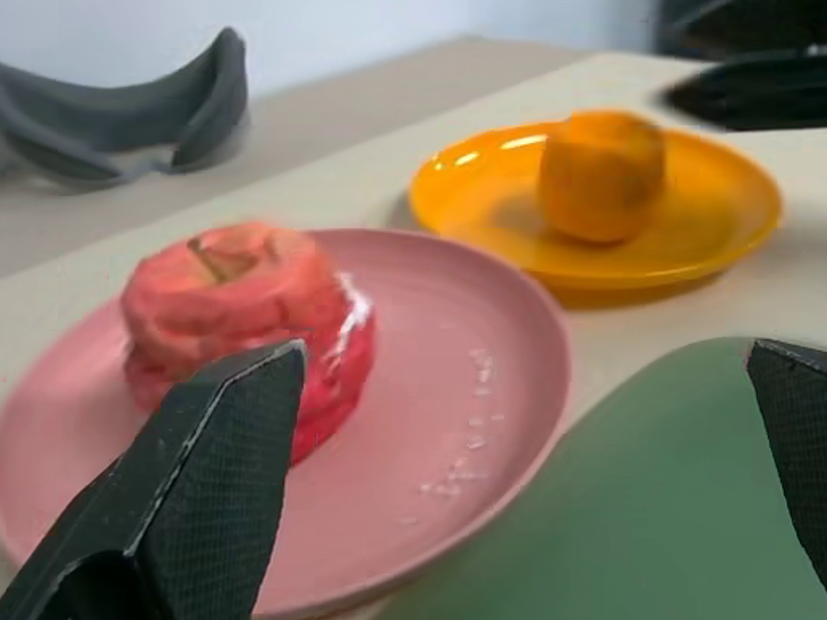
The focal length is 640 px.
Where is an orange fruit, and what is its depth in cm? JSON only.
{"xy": [602, 161], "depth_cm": 29.9}
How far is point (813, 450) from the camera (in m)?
0.083
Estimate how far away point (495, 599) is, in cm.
17.1
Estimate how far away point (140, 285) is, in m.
0.197
